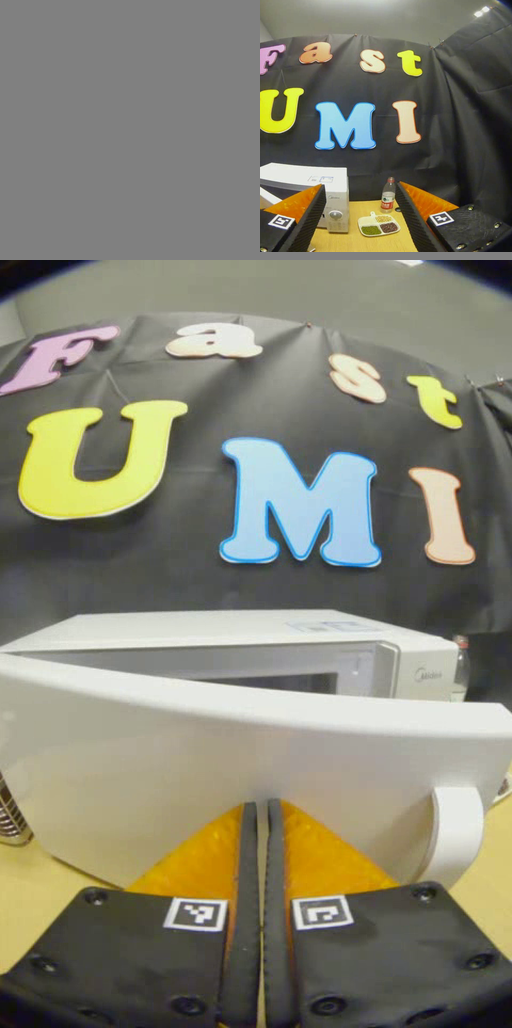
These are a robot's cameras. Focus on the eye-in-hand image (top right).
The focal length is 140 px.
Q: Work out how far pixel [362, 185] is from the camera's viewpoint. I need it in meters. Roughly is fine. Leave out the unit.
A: 0.73
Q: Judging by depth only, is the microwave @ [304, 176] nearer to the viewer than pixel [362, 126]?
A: Yes
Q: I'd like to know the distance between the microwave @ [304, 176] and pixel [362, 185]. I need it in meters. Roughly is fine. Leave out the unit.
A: 0.38
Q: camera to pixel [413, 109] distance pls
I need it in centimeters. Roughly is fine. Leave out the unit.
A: 89
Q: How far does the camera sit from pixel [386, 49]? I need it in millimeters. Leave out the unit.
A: 929
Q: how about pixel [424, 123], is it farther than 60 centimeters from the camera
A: Yes
